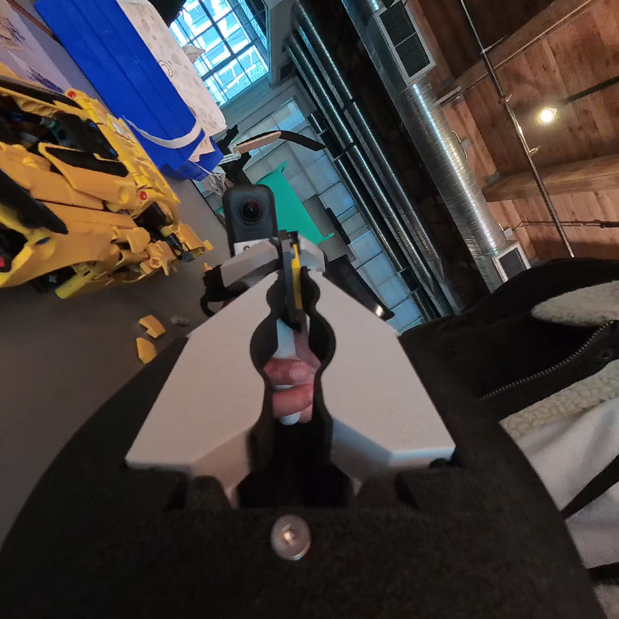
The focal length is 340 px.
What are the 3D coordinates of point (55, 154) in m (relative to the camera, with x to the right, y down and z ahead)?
(-0.108, -0.066, 0.136)

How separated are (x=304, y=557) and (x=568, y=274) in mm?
398

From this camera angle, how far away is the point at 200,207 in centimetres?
69.9

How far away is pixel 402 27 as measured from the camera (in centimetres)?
307.4

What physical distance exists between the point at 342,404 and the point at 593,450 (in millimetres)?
282

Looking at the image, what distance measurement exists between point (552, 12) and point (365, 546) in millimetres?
3333

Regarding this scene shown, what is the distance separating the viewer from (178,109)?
0.50 meters

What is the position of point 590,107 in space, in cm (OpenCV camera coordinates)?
(226.8, -165.4, 279.0)

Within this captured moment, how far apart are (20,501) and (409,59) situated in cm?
403.0

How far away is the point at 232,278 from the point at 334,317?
97mm

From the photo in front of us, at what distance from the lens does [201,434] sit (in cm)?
6.8

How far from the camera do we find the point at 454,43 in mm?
3566

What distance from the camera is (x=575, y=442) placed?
264 millimetres

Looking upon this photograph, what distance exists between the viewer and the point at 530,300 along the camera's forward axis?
35.0 centimetres

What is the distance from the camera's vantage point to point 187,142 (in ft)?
1.62

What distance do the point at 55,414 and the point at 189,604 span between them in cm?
12.8

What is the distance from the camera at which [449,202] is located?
3923 mm

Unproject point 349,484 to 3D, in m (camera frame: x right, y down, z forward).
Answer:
(0.032, 0.147, 0.288)
